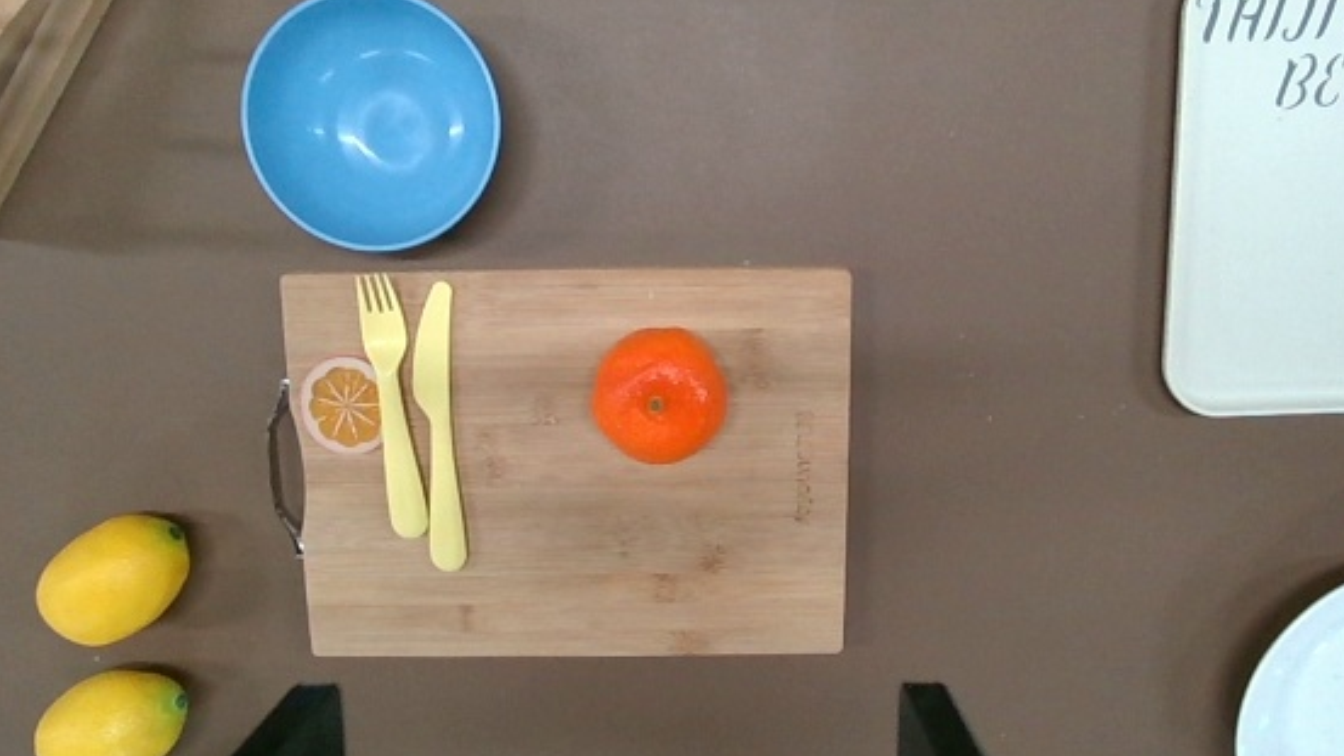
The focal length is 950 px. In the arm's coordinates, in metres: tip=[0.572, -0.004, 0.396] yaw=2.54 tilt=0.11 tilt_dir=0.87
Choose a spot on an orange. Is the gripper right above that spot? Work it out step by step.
Orange: at (662, 392)
Going straight down, the gripper lands at: (670, 334)
Error right in the picture ≈ -0.004 m
Error up in the picture ≈ -0.026 m
Picture right, in the arm's axes = (cos(yaw), sin(yaw)) = (cos(2.54), sin(2.54)) = (-0.824, 0.566)
Picture up, in the arm's axes = (-sin(yaw), cos(yaw)) = (-0.566, -0.824)
Move = error right * picture right + error up * picture up = -0.004 * (-0.824, 0.566) + (-0.026) * (-0.566, -0.824) = (0.018, 0.019) m
Target = tip + move = (0.572, -0.004) + (0.018, 0.019) = (0.590, 0.015) m
Distance to move = sqrt(0.018^2 + 0.019^2) = 0.026 m
Lined up (within 0.02 m)? 0.026 >= 0.02, so no
